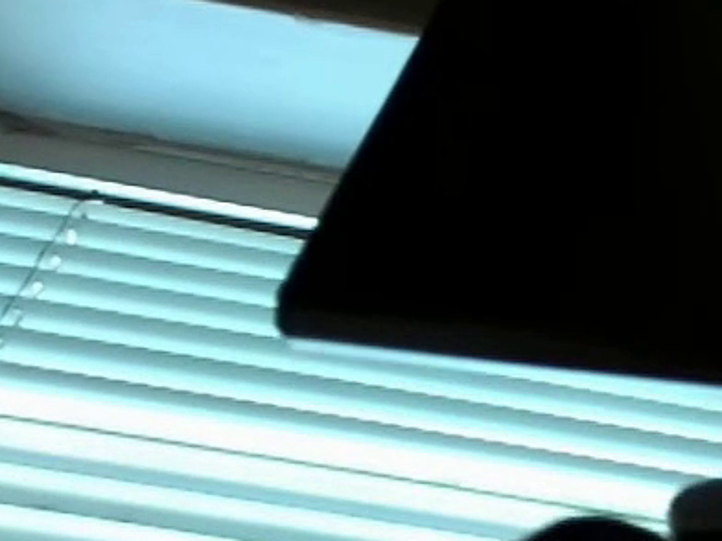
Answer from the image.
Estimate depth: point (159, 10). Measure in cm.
Close to 69.7 centimeters.
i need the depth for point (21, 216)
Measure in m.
I'd say 0.626 meters.
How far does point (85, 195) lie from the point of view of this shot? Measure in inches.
About 25.4 inches from the camera.
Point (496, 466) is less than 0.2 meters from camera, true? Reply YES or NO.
NO.
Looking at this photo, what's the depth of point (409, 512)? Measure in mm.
497 millimeters, roughly.
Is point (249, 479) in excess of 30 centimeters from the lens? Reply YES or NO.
YES.
